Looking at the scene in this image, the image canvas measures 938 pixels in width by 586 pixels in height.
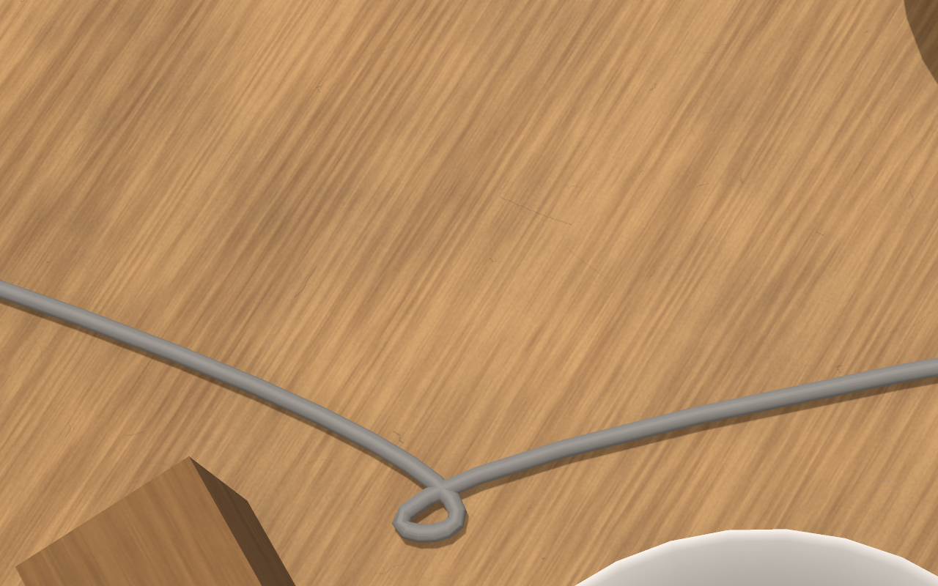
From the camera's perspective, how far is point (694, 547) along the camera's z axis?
1.866 ft

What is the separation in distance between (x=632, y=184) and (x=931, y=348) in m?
0.091

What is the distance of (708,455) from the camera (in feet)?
1.942

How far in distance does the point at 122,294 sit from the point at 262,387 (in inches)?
2.09

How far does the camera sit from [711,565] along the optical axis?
56.8 centimetres

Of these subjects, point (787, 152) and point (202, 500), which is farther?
point (787, 152)

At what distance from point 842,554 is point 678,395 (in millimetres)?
64

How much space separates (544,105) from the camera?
63.1cm

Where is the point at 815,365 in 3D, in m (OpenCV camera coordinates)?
(0.090, 0.019, 0.594)

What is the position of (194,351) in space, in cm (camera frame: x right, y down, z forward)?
(-7.5, 1.6, 62.5)

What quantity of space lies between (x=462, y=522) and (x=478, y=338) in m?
0.051

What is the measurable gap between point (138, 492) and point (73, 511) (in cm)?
6.3

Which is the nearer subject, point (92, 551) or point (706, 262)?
point (92, 551)

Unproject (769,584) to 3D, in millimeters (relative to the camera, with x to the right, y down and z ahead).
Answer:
(74, 72, 566)

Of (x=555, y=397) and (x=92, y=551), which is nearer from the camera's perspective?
(x=92, y=551)

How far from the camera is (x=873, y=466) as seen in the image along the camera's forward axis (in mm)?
583

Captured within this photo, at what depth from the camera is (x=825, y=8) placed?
62.3 centimetres

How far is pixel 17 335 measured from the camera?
0.641 metres

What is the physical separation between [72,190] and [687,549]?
0.683 ft

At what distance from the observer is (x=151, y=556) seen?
0.559 meters

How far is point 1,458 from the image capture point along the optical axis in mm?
631
